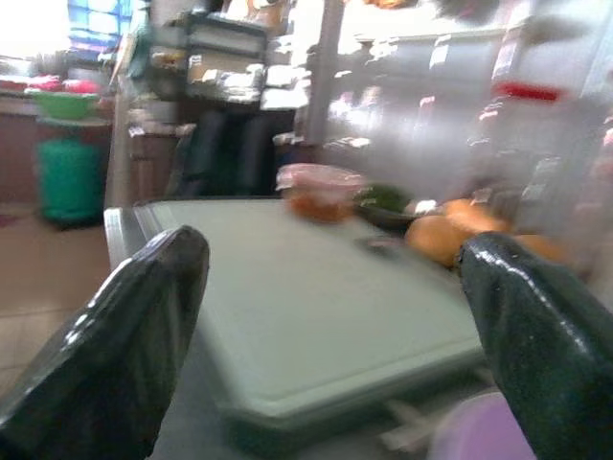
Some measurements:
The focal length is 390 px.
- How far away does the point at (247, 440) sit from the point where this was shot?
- 195 mm
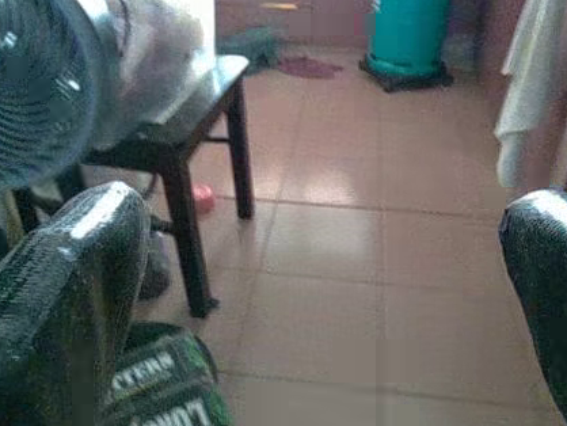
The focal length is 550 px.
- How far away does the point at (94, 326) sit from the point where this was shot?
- 77 mm
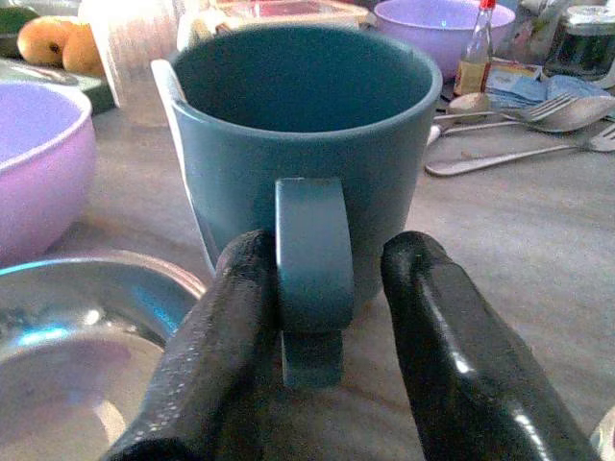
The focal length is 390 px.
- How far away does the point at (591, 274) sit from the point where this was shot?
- 174 mm
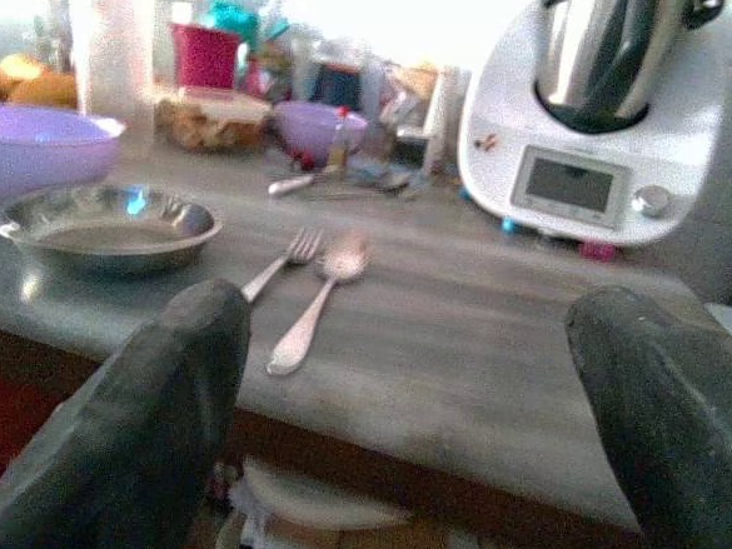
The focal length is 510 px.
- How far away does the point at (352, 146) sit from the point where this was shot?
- 743 mm
